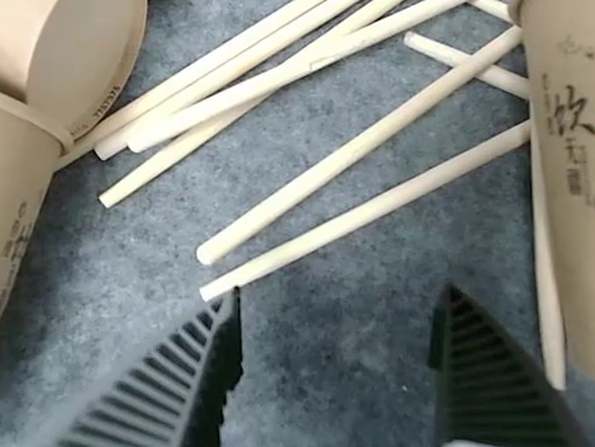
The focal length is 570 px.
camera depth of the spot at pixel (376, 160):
164 mm
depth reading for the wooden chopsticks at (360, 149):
162 mm
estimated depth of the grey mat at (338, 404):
146 mm
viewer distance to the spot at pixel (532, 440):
82 mm
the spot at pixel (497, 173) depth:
161 mm
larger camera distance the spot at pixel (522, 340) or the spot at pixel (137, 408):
the spot at pixel (522, 340)
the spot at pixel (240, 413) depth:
147 mm
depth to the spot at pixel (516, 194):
159 mm
